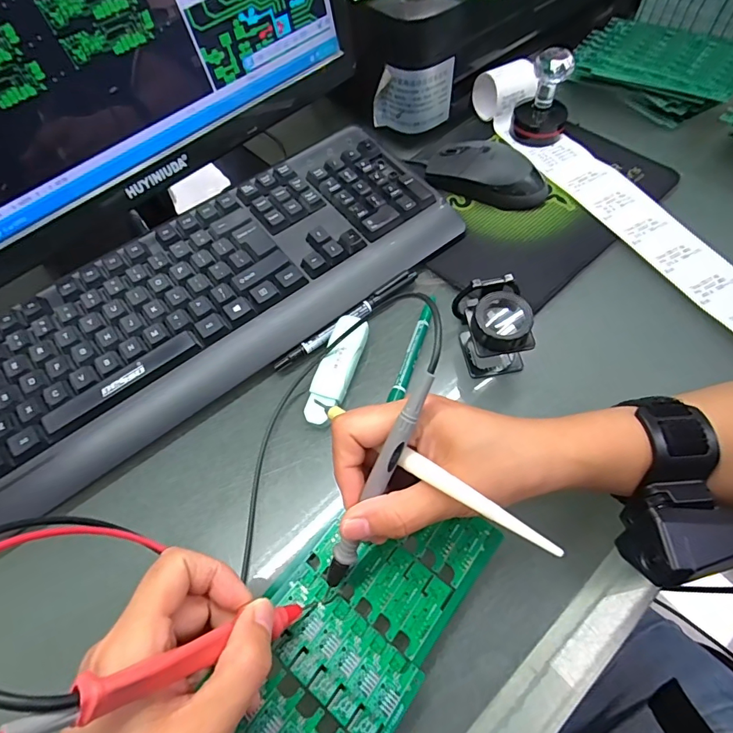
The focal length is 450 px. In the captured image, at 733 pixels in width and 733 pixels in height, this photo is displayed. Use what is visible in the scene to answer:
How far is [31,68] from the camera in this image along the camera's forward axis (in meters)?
0.283

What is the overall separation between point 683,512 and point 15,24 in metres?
0.465

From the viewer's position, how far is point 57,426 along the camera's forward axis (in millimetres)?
306

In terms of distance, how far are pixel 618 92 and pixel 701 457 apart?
443mm

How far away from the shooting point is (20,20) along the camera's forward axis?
0.269 meters

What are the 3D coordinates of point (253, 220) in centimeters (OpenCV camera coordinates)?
(-9.6, -12.5, 38.2)

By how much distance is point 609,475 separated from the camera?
23.2cm

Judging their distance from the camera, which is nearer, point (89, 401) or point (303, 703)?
point (303, 703)

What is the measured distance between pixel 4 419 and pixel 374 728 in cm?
30.1

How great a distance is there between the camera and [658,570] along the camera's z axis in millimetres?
216

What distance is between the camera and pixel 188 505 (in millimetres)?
302

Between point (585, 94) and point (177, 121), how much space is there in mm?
452

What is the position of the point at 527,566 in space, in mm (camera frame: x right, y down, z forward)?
(97, 120, 269)

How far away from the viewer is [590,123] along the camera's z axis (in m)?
0.538

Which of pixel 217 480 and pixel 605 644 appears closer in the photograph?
pixel 605 644

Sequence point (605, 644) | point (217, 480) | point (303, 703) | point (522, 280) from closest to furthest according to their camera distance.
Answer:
point (303, 703)
point (605, 644)
point (217, 480)
point (522, 280)

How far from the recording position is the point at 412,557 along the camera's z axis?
263 millimetres

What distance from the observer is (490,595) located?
26.5cm

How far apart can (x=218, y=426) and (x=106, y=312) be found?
0.123 metres

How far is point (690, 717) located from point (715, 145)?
507 millimetres

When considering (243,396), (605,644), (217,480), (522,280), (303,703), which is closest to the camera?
(303,703)

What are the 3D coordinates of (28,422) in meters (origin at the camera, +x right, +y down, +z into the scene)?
(-0.230, 0.038, 0.306)

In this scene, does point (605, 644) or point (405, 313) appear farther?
point (405, 313)
